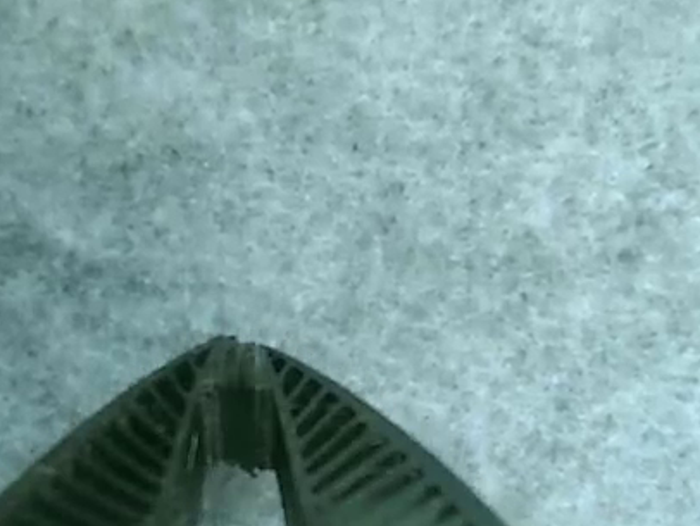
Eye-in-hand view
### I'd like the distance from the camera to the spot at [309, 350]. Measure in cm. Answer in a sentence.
The camera is separated from the spot at [309, 350] by 12.9cm.

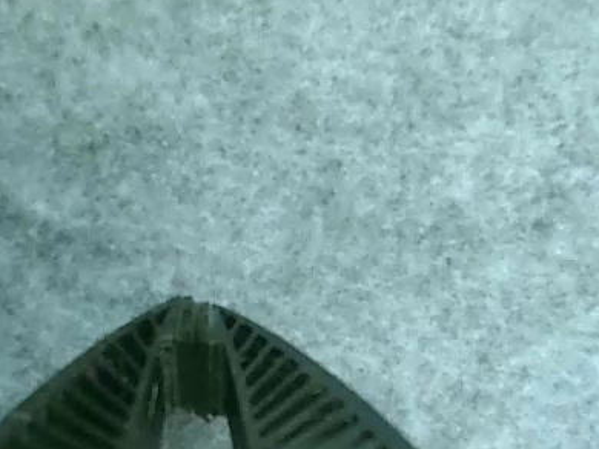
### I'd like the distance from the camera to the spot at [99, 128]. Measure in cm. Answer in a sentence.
The camera is separated from the spot at [99, 128] by 12.3cm.

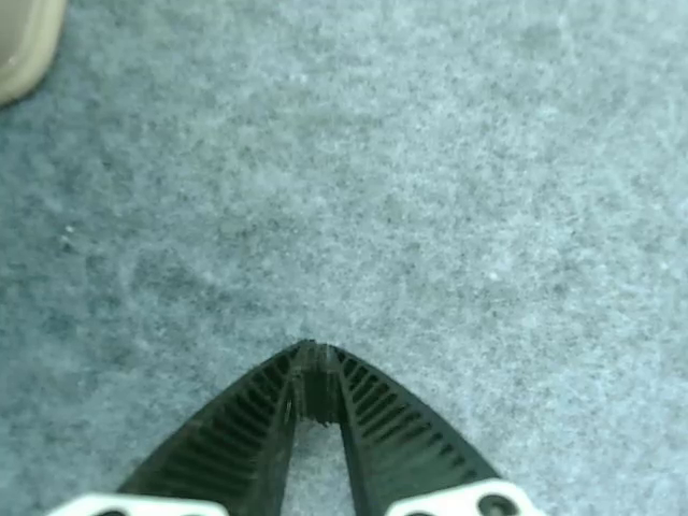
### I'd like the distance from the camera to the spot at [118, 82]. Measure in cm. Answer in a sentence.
The camera is separated from the spot at [118, 82] by 12.3cm.

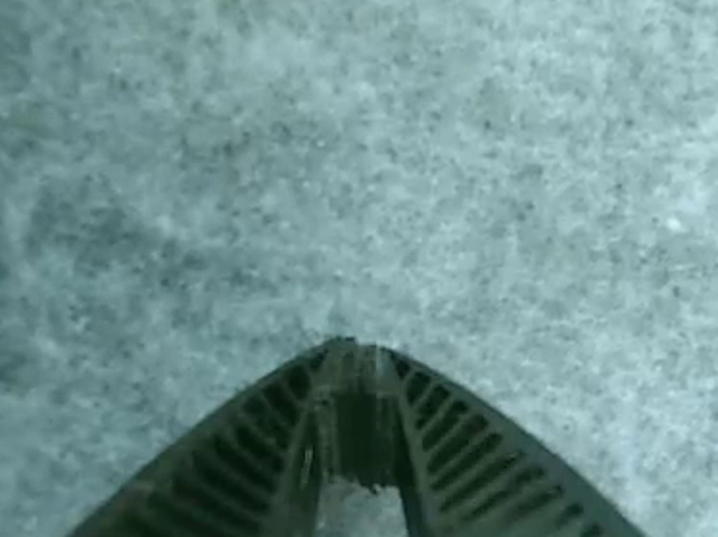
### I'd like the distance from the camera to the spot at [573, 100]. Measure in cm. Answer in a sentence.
The camera is separated from the spot at [573, 100] by 12.8cm.

